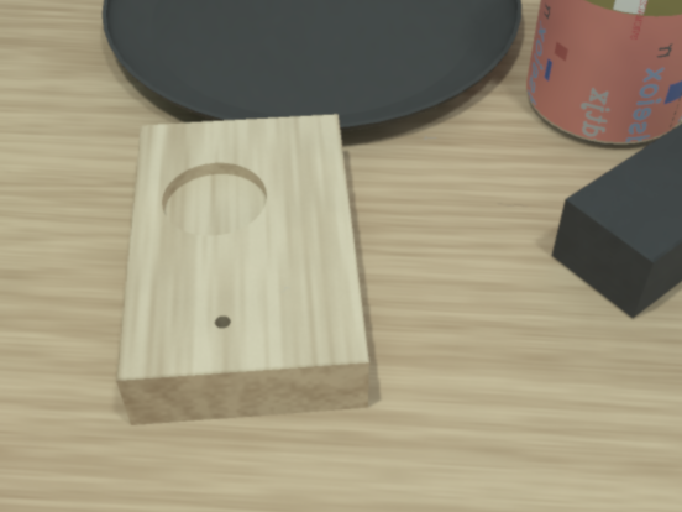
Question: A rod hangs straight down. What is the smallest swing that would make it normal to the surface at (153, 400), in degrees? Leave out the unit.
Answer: 90

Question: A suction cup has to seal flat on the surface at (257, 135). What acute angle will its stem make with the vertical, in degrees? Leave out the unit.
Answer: 0

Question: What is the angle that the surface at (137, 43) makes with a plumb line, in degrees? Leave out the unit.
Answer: 71

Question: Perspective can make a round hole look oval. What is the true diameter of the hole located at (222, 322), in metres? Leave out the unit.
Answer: 0.005

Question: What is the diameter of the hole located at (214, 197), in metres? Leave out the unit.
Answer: 0.036

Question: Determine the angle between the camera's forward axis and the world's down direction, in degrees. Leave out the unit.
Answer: 42

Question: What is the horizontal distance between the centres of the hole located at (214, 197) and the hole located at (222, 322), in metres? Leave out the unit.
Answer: 0.054

